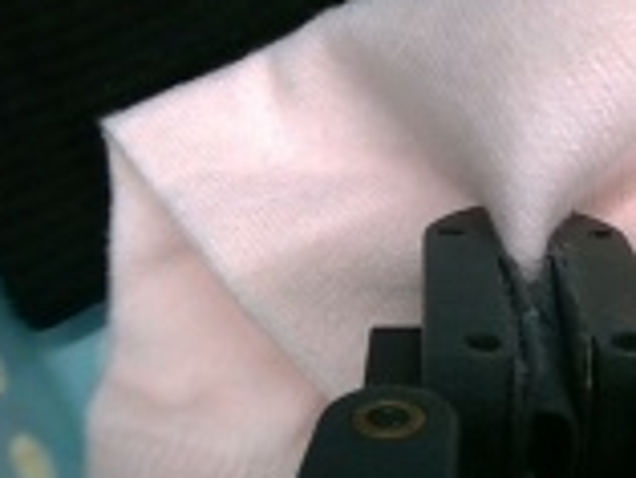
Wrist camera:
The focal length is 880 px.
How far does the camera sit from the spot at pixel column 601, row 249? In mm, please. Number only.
99
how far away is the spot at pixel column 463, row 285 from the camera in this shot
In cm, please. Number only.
9.2
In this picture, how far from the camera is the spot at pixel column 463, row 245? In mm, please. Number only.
102
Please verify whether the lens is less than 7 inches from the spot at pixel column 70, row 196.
yes
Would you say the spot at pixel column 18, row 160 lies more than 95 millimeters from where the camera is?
yes
